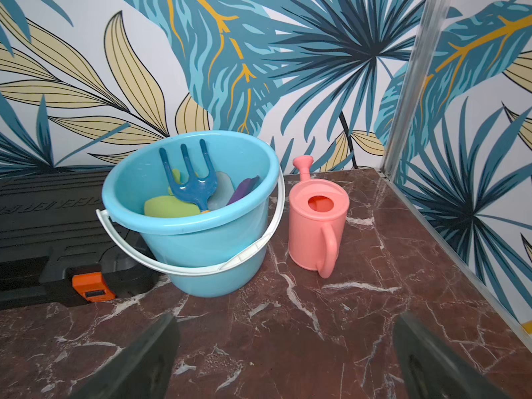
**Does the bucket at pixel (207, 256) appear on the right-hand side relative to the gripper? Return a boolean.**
false

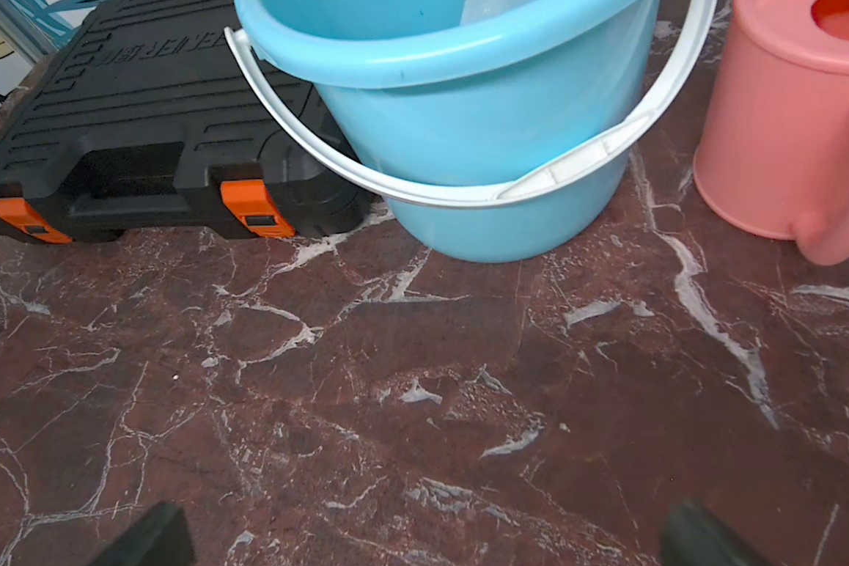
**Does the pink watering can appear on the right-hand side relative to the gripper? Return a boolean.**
true

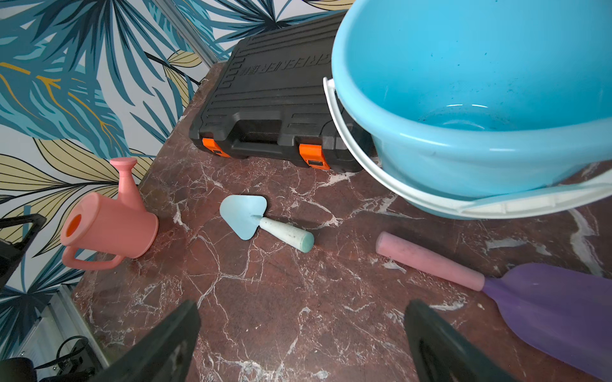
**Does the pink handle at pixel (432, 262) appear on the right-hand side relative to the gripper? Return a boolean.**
true

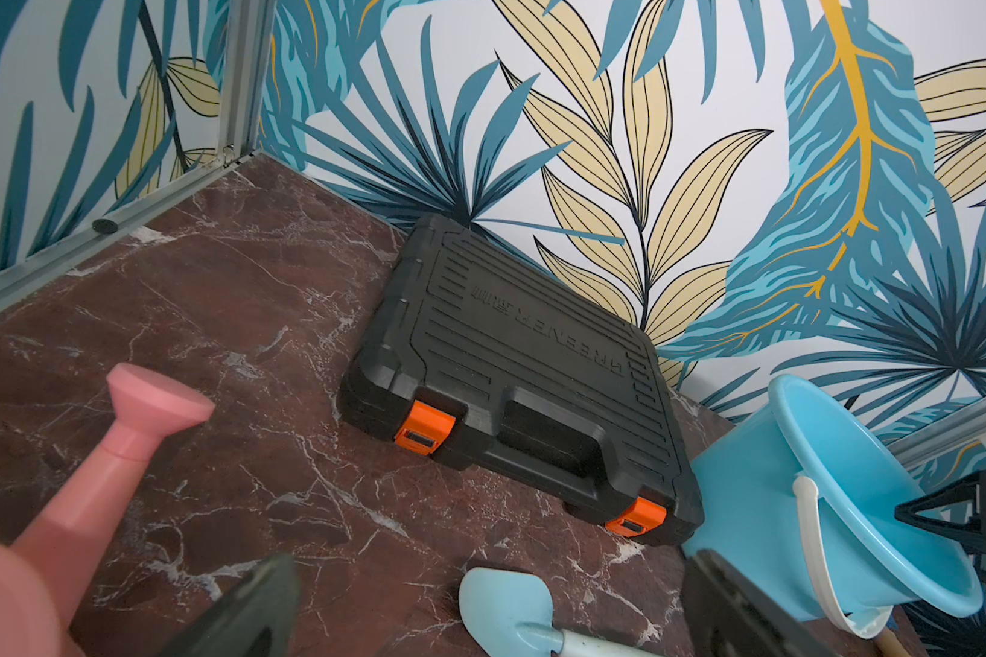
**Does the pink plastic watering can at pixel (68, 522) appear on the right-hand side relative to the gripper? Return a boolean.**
false

